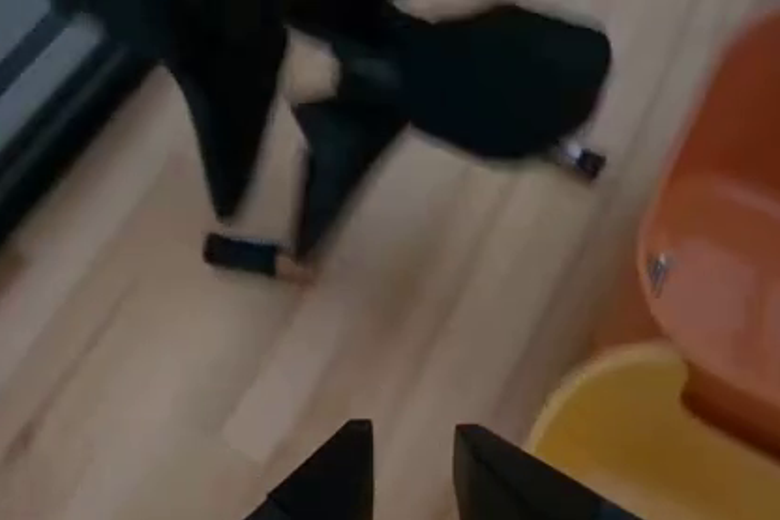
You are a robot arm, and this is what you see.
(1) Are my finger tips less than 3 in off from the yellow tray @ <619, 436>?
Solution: No
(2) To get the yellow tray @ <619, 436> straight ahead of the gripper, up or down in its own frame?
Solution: Down
